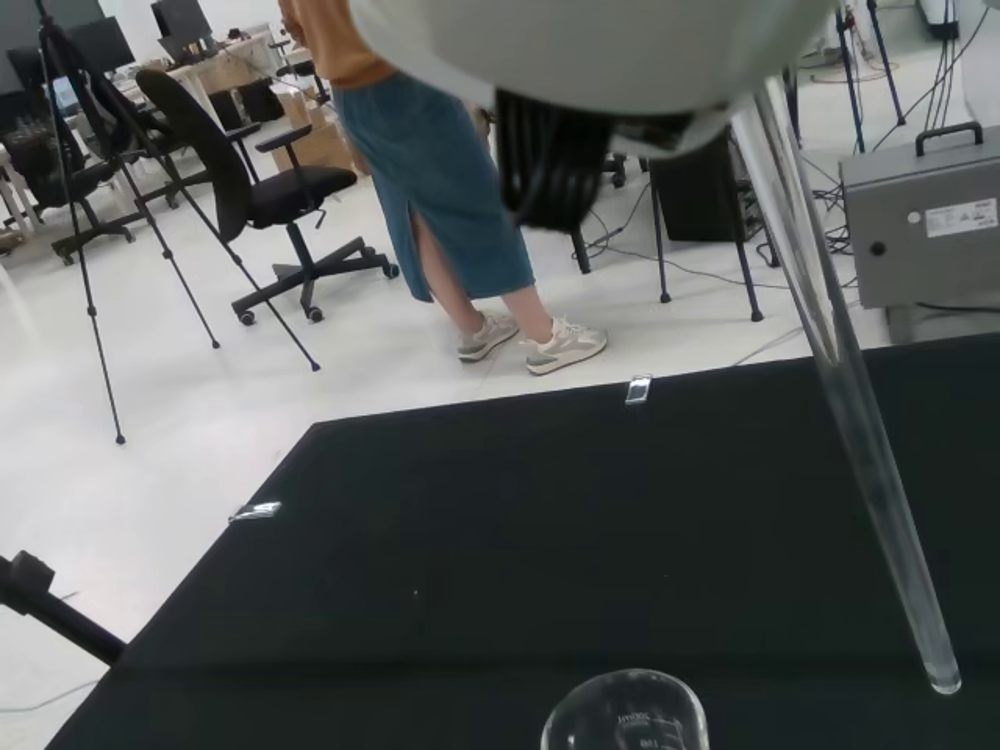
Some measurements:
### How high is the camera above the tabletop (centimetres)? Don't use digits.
Forty-one centimetres

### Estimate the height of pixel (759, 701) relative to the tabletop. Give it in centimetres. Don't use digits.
Zero centimetres

